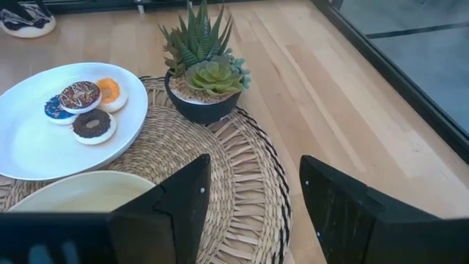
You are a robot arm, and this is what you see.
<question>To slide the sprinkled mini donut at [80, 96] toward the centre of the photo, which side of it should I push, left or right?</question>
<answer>left</answer>
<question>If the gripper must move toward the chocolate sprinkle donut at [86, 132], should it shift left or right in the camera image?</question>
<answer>left</answer>
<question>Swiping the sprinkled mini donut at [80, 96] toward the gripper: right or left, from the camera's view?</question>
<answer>right</answer>
